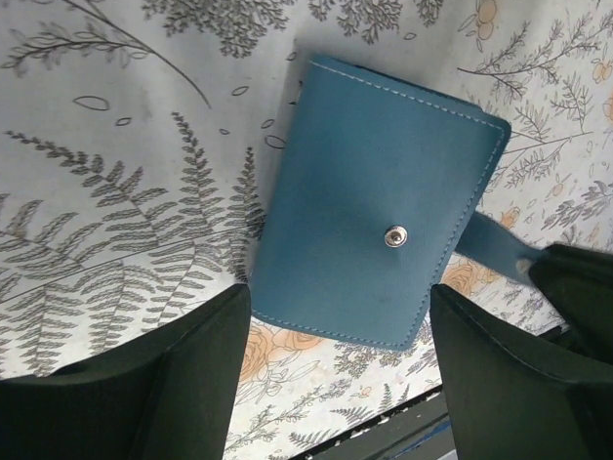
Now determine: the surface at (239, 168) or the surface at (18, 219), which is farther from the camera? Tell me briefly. That would be the surface at (239, 168).
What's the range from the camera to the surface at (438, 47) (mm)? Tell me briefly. Depth: 169 millimeters.
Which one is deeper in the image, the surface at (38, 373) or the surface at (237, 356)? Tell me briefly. The surface at (38, 373) is the farther one.
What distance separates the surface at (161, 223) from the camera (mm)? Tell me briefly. Somewhere near 155 millimeters.
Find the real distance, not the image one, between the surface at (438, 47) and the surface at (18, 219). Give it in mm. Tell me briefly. Straight line: 162 millimeters.
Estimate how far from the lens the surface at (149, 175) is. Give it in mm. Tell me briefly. Its depth is about 144 millimeters.
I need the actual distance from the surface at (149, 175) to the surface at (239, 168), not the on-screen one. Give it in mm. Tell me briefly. That's roughly 31 millimeters.
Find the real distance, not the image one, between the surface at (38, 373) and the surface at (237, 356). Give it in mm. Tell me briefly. 84 millimeters
